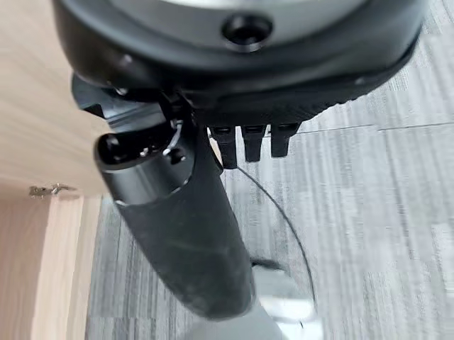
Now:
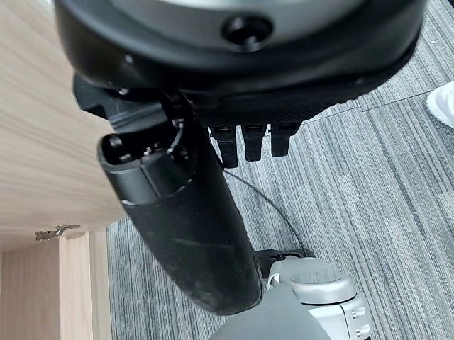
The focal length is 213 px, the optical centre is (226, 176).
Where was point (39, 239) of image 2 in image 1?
[32, 195]
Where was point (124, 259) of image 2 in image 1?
[114, 230]
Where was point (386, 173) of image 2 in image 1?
[389, 194]
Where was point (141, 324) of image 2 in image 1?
[120, 296]
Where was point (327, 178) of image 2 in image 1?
[330, 189]
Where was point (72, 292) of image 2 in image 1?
[56, 253]
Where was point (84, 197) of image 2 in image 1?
[89, 160]
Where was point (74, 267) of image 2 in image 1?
[62, 228]
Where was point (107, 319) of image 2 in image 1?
[87, 285]
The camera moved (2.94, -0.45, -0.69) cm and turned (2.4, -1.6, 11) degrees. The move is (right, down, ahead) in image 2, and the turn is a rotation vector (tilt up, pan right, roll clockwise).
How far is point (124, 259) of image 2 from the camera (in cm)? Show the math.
In image 1: (114, 230)
Lens distortion: small
With the camera's turn undone = (114, 230) rotated by (-2.4, 1.6, -11) degrees = (133, 259)
Disparity in x = 133 - 124 = 9 px, too small to triangulate
Estimated depth ~ 64.9 cm
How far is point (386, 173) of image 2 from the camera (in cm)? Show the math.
In image 1: (389, 194)
Lens distortion: small
With the camera's turn undone = (389, 194) rotated by (-2.4, 1.6, -11) degrees = (400, 171)
Disparity in x = 400 - 386 = 14 px
Pixels from centre = 400 - 226 = 174 px
Depth = (focal length * move right - pixels from centre * move ahead) / disparity = (213 * 2.94 - 174 * (-0.69)) / 14 = (626.22 - (-120.06)) / 14 = 746.28 / 14 = 53.3 cm
